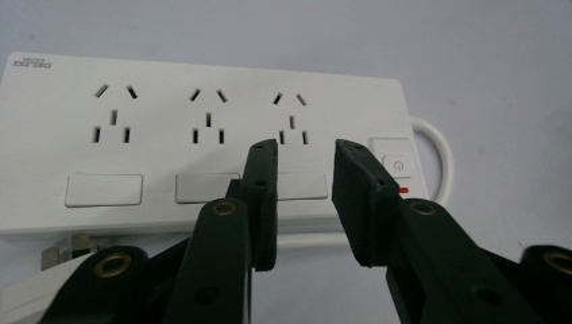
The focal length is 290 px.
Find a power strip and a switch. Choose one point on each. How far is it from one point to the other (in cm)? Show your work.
Power strip: at (130, 134), depth: about 13.7 cm
Switch: at (93, 189), depth: about 12.5 cm
Offset in the image plane: about 2.7 cm
Depth offset = 13.7 - 12.5 = 1.2 cm
Straight-line distance = sqrt(offset in the image plane^2 + depth offset^2) = sqrt(2.7^2 + 1.2^2) = 3.0 cm
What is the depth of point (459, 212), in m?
0.193
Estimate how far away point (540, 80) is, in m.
0.261
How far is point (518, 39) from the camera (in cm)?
27.3
